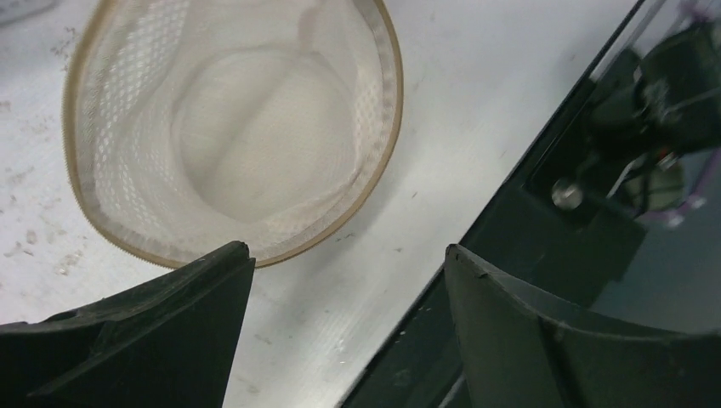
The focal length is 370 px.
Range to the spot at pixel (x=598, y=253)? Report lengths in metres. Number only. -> 0.339
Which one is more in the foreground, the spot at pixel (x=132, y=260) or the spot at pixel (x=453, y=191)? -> spot at pixel (x=132, y=260)
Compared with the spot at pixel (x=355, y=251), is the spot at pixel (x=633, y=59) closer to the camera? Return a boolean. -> False
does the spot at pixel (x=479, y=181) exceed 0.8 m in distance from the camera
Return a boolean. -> False
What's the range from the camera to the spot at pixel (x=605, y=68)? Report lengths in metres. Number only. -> 0.376
